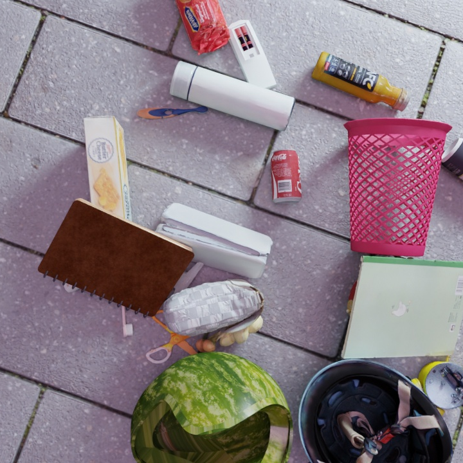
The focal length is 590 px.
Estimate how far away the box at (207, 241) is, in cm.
107.3
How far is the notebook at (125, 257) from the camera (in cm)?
102.4
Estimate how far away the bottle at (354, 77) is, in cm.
111.6
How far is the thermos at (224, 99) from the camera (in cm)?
110.3
